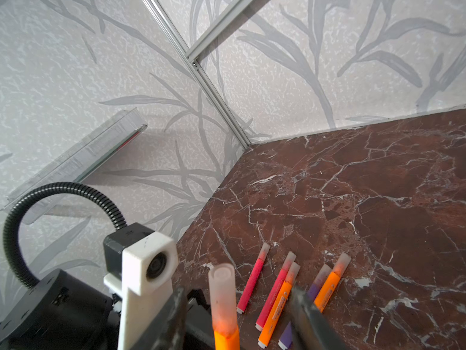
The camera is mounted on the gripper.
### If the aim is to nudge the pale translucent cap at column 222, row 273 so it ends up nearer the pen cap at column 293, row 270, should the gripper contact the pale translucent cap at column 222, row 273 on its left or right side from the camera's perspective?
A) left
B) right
A) left

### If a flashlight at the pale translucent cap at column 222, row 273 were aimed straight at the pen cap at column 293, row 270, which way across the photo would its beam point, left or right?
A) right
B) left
A) right

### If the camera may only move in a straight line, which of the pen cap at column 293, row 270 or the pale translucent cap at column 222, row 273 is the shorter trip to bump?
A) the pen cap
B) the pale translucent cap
B) the pale translucent cap

